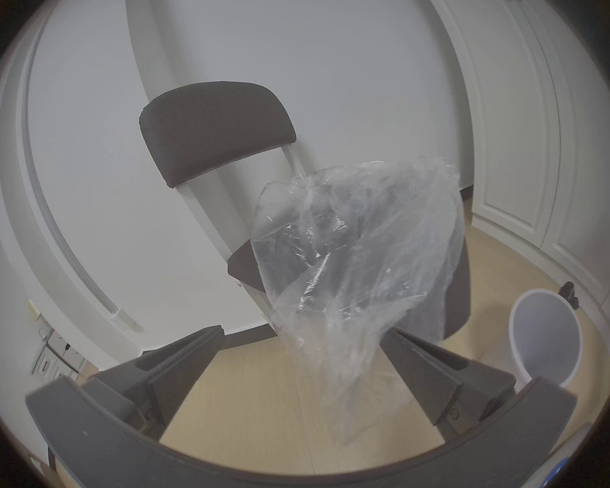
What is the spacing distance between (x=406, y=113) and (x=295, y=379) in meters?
1.133

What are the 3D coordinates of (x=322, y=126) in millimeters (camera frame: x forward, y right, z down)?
(573, 68, -446)

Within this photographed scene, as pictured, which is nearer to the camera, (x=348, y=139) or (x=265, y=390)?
(x=265, y=390)

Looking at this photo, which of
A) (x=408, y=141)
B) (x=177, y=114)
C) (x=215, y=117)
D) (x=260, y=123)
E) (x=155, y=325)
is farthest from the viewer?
(x=408, y=141)

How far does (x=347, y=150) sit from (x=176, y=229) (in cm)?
66.0

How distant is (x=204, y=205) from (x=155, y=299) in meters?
0.441

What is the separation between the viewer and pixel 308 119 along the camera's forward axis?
553mm

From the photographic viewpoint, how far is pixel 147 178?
0.993 ft

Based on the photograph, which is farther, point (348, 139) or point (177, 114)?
point (348, 139)

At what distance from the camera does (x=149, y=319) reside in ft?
1.613

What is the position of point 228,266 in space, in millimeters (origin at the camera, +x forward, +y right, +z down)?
(314, -148, 43)

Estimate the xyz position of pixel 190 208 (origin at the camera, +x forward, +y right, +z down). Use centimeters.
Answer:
(27.9, -21.3, -6.6)

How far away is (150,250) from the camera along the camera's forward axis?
0.382 metres

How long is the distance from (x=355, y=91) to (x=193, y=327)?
43.81 inches

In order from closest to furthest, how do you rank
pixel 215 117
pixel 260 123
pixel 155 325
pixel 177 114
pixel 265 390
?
pixel 177 114
pixel 215 117
pixel 260 123
pixel 265 390
pixel 155 325

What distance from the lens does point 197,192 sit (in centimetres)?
30.9

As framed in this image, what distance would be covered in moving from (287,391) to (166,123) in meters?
0.743

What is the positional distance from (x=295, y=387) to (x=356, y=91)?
3.531ft

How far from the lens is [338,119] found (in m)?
0.571

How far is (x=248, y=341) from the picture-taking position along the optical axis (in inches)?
24.13

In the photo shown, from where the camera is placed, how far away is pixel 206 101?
0.260 m

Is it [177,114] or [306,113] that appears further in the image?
[306,113]

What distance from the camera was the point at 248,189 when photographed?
62.3cm
